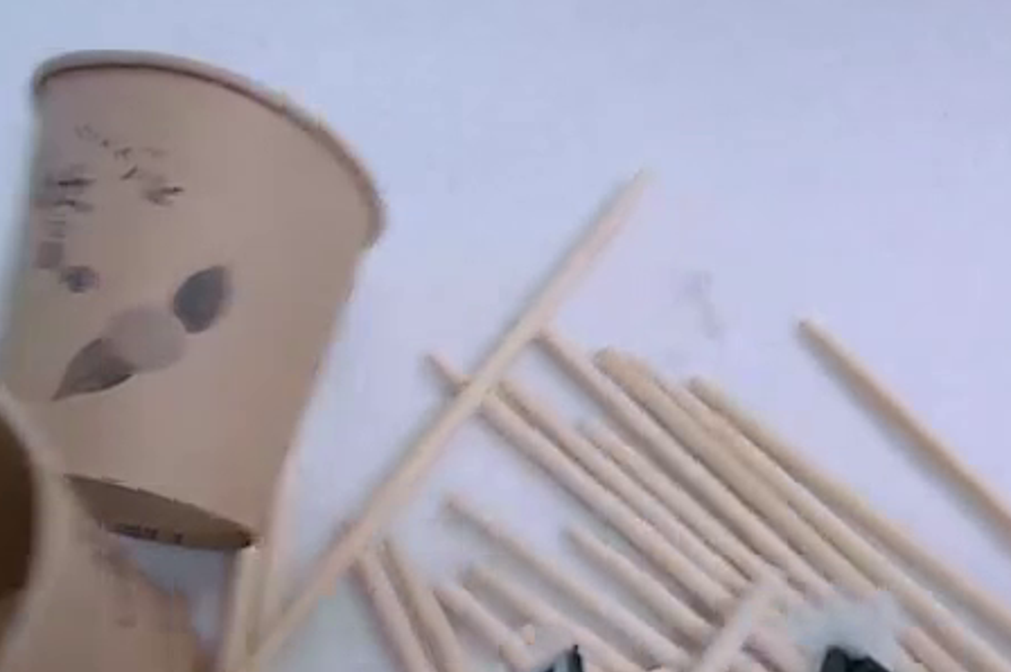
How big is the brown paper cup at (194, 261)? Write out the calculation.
Real size ≈ 8.1 cm
Edges: (161, 539), (217, 71)
Apparent size = sqrt((217 - 161)^2 + (539 - 71)^2) = 471 px
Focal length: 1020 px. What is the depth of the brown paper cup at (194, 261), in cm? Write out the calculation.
Distance from the camera = focal length * real size / apparent size = 1020 * 8.1 / 471 = 17.5 cm
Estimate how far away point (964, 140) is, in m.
0.257
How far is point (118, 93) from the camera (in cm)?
16.2
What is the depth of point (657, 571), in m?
0.222
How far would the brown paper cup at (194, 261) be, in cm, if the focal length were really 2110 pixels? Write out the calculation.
Distance from the camera = focal length * real size / apparent size = 2110 * 8.1 / 471 = 36.3 cm
